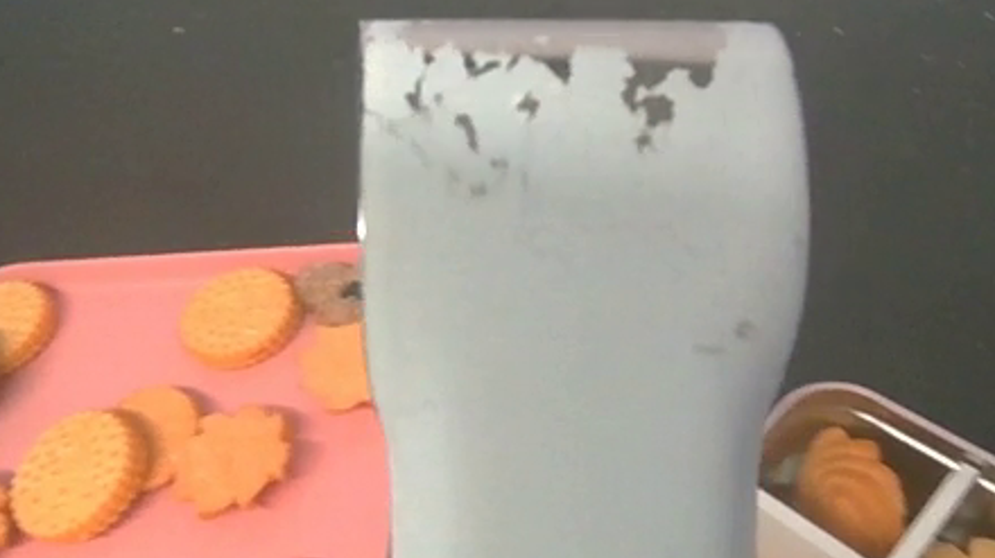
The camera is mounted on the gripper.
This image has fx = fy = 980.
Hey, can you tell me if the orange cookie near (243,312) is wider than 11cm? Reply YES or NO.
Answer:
NO
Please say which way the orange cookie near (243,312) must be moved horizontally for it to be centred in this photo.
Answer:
right
